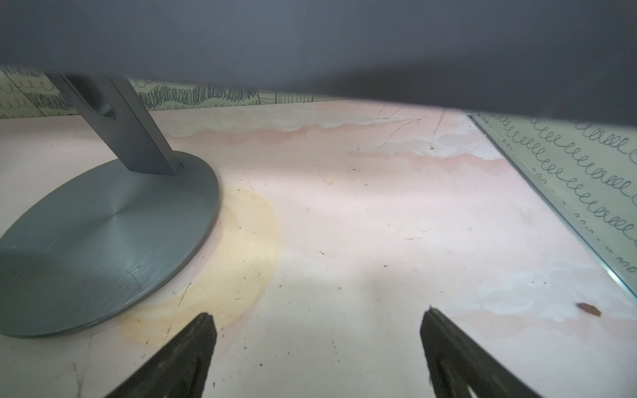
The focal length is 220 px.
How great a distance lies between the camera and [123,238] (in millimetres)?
218

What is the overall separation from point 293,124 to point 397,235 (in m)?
0.221

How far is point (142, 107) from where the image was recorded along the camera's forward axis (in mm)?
209

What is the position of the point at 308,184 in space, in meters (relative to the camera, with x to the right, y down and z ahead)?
(-0.008, -0.011, 0.259)

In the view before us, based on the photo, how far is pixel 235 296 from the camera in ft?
0.597

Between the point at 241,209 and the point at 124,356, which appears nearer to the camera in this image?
the point at 124,356

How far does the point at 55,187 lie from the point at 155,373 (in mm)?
363

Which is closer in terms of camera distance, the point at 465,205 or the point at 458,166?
the point at 465,205

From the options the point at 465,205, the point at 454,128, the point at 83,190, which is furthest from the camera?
the point at 454,128

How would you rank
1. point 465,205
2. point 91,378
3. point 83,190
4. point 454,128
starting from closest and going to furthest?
point 91,378
point 465,205
point 83,190
point 454,128

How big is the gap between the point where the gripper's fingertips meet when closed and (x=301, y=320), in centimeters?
8.3

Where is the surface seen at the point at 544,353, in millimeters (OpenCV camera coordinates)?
(154, 100, 149)

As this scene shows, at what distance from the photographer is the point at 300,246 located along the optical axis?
0.682 feet

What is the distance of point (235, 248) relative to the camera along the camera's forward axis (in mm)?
209

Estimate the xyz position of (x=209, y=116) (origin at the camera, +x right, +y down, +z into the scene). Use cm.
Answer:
(-17.6, -12.1, 37.0)

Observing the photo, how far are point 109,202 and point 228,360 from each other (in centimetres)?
21.6

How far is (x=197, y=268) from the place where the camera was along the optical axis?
198 millimetres

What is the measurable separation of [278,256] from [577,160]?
0.363 metres

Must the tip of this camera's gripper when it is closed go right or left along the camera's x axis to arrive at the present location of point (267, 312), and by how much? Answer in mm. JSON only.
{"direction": "left", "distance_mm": 38}

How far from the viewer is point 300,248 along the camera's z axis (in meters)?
0.207

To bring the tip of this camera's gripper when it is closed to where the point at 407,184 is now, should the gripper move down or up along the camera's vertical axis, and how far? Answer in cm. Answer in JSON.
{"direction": "up", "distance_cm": 6.1}

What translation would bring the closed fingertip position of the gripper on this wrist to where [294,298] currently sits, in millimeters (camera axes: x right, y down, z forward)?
(-18, 27, 84)

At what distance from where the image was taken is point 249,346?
0.159 meters

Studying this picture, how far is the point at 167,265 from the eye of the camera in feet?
0.624

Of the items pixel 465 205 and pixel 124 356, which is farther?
pixel 465 205

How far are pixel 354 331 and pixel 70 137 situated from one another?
0.489 meters

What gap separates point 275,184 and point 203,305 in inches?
5.20
